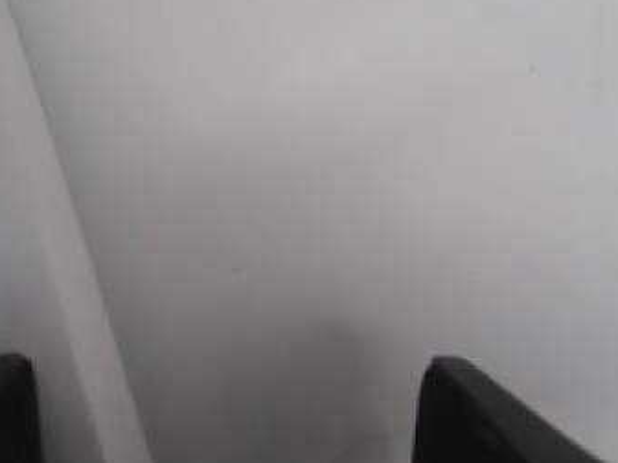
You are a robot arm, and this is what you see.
The range from the camera to pixel (78, 215) is 0.157 m.
The range from the camera to pixel (308, 4) is 0.159 m.
The range from the camera to pixel (199, 452) is 0.150 m.
The range from the camera to pixel (355, 81) is 0.157 m.
The range from the camera to pixel (420, 72) is 0.156 m.
The range from the camera to pixel (286, 364) is 0.151 m.
Straight-line distance, pixel (328, 226) to pixel (78, 215): 0.044 m.
